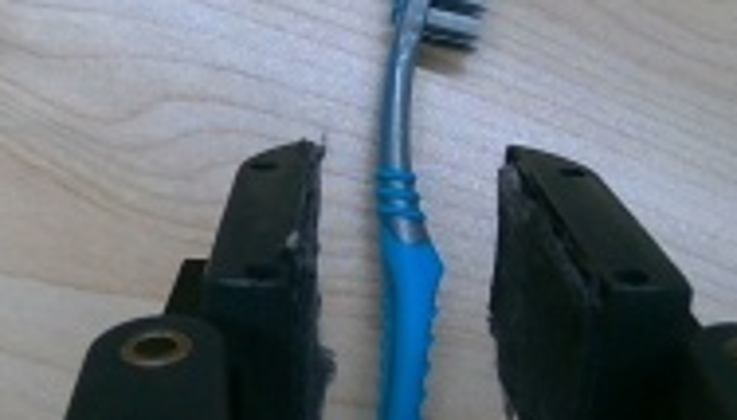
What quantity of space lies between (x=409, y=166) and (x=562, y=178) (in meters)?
0.064

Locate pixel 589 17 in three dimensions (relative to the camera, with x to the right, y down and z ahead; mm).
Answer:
(46, -40, 177)

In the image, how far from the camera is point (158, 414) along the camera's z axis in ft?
0.210

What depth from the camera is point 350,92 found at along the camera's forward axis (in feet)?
0.549

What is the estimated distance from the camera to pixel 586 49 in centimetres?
17.6

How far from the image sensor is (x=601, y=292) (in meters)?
0.076

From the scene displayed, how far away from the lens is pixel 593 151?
171 mm

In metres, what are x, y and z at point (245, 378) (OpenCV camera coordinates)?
(-0.011, 0.015, 0.078)

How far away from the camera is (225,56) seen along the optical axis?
166 mm

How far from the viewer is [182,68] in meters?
0.164

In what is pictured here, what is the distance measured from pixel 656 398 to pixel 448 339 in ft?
0.273

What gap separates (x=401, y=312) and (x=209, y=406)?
8.5cm

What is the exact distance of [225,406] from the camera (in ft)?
0.215

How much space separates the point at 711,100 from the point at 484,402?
0.257 feet

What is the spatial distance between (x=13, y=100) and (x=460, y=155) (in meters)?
0.086

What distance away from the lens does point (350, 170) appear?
0.164m

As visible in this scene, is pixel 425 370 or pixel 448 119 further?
pixel 448 119

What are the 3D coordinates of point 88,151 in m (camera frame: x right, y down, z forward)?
(-0.053, -0.011, 0.159)
